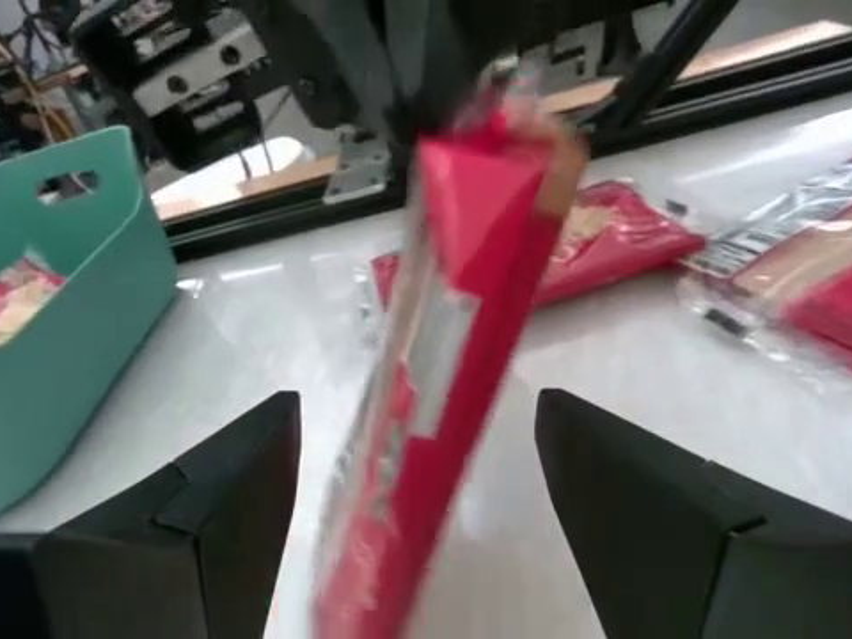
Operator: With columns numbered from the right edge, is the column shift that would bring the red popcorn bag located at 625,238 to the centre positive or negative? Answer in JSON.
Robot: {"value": "positive"}
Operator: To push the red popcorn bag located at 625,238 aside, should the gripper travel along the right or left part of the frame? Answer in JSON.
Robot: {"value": "right"}
